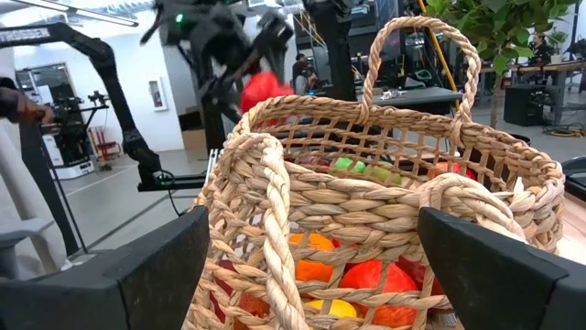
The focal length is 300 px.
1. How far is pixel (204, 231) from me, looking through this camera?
10.0cm
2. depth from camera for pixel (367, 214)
14.5cm
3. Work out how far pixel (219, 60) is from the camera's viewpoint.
46.8cm
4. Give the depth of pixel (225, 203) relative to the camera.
19.8cm
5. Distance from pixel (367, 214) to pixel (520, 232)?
6.2cm
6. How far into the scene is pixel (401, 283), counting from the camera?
15.3cm
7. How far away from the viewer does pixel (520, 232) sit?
12.0cm
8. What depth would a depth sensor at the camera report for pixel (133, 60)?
493.4cm
